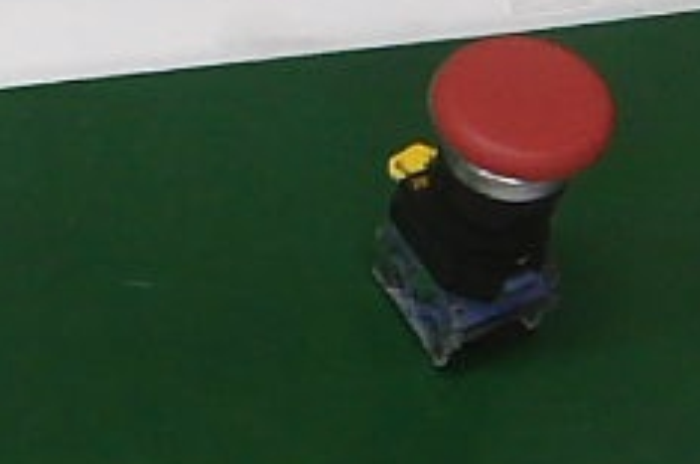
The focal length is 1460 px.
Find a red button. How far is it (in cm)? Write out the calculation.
Pixel: (519, 102)
Endpoints: (433, 108), (612, 108)
Size in pixels = 612 - 433 = 179 px
Actual size ≈ 3.5 cm
Depth = focal length × actual size / size in pixels = 1460 × 3.5 / 179 = 28.5 cm
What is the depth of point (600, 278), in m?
0.368
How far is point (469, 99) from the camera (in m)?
0.294
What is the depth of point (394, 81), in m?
0.403
